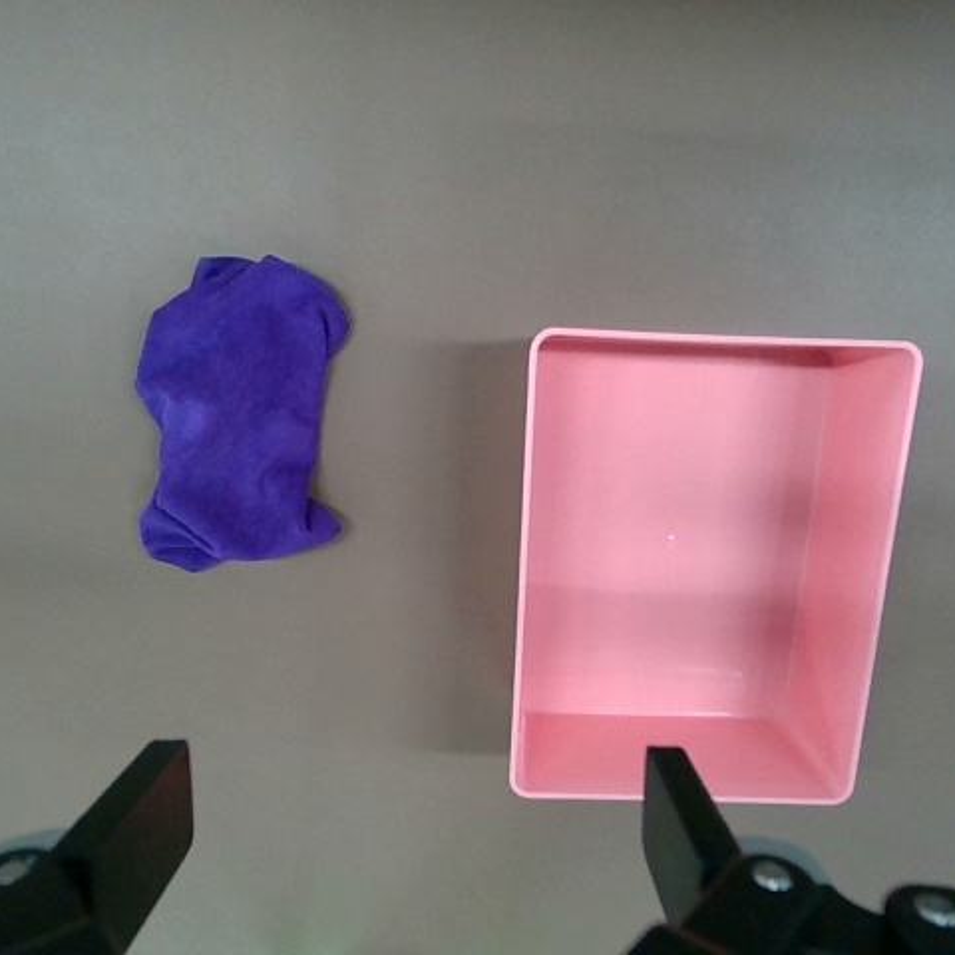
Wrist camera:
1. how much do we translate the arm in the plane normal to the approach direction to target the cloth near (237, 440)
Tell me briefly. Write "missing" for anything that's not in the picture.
About 6 inches to the left and 2 inches up.
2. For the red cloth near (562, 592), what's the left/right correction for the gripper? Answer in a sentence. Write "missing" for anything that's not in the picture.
missing
